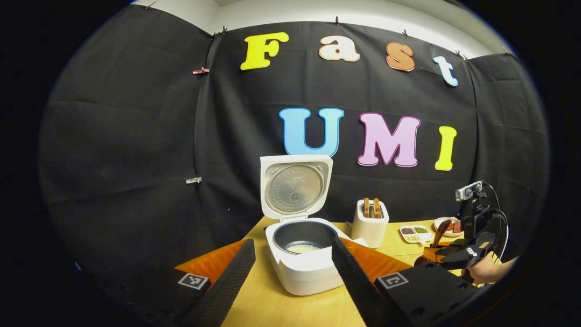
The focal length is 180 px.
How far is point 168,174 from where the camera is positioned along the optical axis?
2.340 feet

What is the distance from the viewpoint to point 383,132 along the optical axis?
781mm

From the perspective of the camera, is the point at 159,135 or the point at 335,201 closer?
the point at 159,135

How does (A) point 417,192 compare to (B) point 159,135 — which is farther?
(A) point 417,192

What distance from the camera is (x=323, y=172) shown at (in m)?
0.561

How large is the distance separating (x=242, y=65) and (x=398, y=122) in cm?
96.7

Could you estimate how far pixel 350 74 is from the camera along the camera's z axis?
0.780m

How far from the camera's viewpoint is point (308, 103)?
0.840 meters

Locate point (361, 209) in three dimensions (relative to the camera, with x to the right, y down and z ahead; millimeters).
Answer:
(288, 215, 638)

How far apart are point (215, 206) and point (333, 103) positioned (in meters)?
0.955

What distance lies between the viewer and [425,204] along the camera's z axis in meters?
0.777

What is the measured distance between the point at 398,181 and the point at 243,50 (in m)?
1.272

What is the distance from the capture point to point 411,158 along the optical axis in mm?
770

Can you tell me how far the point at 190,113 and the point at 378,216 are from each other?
111.1 centimetres

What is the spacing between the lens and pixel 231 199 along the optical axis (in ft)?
3.176

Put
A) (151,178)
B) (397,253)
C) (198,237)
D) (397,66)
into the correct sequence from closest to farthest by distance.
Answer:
(397,253) < (151,178) < (397,66) < (198,237)

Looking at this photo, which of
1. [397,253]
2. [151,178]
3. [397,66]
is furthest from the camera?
[397,66]

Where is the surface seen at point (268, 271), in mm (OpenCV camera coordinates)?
(-73, 409, 464)

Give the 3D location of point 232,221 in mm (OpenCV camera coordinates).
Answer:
(-368, 423, 1001)

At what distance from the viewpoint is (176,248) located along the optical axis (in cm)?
68.3

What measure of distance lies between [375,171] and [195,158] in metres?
1.009

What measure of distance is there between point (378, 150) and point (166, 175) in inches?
42.73
